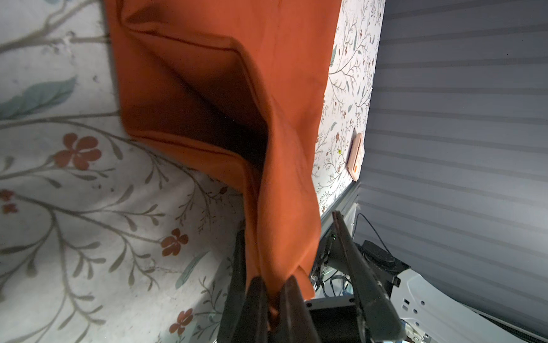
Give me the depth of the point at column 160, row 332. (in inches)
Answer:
approximately 5.6 in
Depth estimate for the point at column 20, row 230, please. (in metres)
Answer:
approximately 0.077 m
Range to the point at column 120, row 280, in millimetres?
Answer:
approximately 113 mm
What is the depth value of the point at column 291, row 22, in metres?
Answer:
approximately 0.190 m
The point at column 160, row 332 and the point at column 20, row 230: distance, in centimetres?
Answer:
approximately 10.4 cm
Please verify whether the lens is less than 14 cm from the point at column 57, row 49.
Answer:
yes
